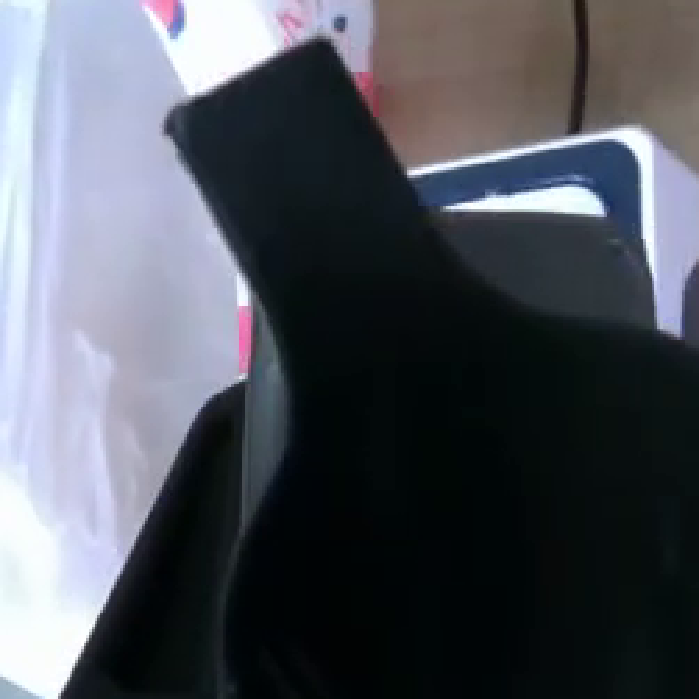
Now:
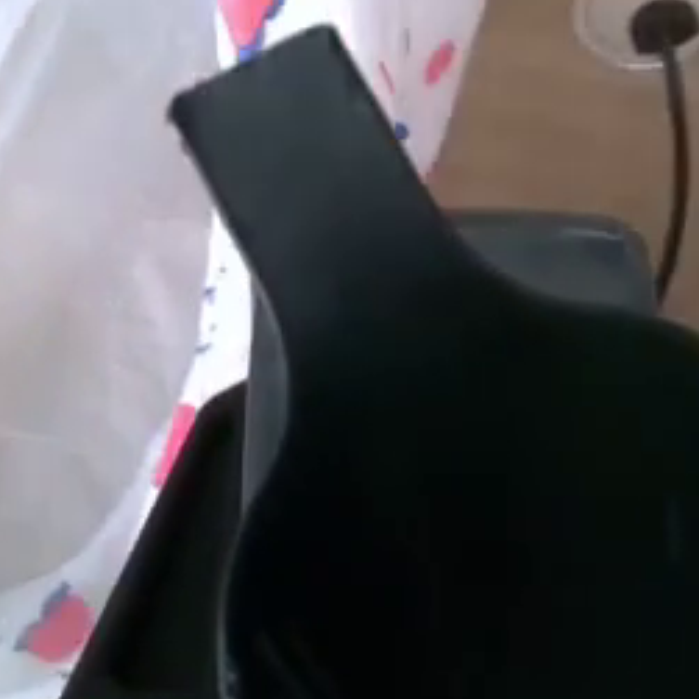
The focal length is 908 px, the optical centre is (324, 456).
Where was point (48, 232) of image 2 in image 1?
[124, 223]
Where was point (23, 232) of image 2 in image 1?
[106, 231]
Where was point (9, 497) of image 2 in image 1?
[171, 434]
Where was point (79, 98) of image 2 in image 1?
[104, 110]
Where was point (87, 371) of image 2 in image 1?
[191, 317]
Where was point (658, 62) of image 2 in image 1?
out of view
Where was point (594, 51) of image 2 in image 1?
out of view
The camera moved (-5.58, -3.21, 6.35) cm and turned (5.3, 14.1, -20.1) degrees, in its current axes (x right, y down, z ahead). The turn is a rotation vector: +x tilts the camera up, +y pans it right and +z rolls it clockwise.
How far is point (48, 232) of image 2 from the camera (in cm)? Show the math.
Same point in image 1: (124, 223)
Lens distortion: small
Corrected for the turn = (124, 223) rotated by (-5.3, -14.1, 20.1) degrees = (-30, 198)
Disparity in x = -30 - 48 = -78 px
Pixels from centre = -30 - 324 = -354 px
Depth = (focal length * move right - pixels from centre * move ahead) / disparity = (908 * (-5.58) - (-354) * 6.35) / (-78) = (-5066.64 - (-2247.9)) / (-78) = -2818.74 / (-78) = 36.1 cm
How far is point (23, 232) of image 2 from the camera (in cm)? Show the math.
Same point in image 1: (106, 231)
Lens distortion: small
Corrected for the turn = (106, 231) rotated by (-5.3, -14.1, 20.1) degrees = (-52, 198)
Disparity in x = -52 - 23 = -75 px
Pixels from centre = -52 - 324 = -376 px
Depth = (focal length * move right - pixels from centre * move ahead) / disparity = (908 * (-5.58) - (-376) * 6.35) / (-75) = (-5066.64 - (-2387.6)) / (-75) = -2679.04 / (-75) = 35.7 cm
